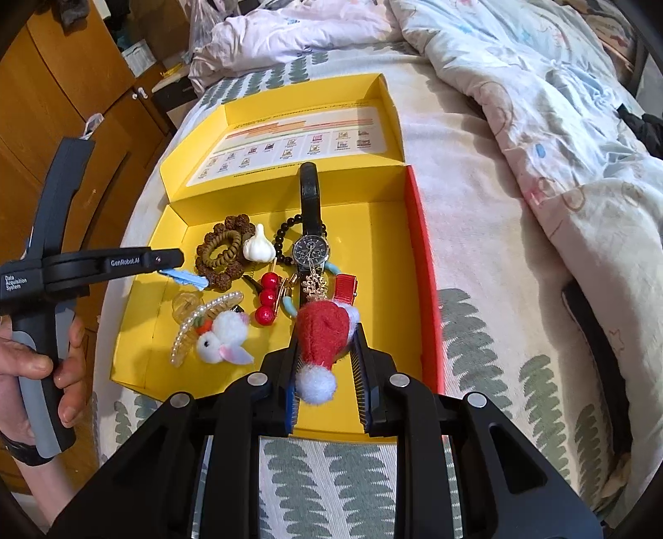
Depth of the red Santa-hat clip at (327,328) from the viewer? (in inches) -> approximately 4.2 inches
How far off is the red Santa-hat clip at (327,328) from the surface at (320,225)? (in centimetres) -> approximately 16.9 centimetres
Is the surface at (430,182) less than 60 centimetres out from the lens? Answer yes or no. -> yes
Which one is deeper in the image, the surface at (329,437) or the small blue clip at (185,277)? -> the small blue clip at (185,277)
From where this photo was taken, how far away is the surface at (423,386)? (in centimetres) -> approximately 7.5 centimetres
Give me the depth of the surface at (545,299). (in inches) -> approximately 8.3 inches
